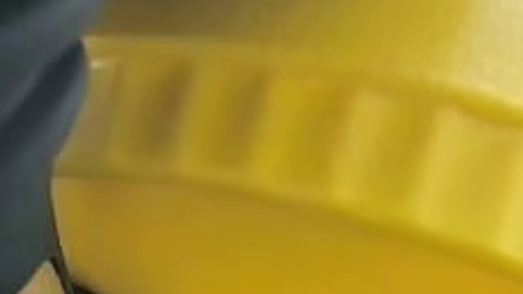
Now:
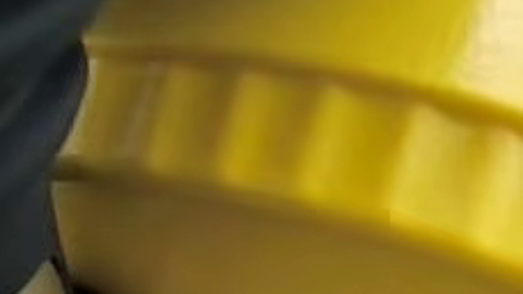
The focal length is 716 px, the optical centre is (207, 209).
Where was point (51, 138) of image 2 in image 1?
on the gripper
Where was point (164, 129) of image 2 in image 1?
moved
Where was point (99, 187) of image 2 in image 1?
on the gripper
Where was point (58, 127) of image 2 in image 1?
on the gripper
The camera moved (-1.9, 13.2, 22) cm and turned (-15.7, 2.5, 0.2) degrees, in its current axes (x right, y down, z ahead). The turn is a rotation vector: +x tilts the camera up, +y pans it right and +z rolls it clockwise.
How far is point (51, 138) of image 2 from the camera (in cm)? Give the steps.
Same point in image 1: it moves with the camera, so can't triangulate
Estimated depth ≈ 6.5 cm
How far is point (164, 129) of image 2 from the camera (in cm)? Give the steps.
Same point in image 1: it moved, so can't triangulate
Estimated depth ≈ 7.9 cm
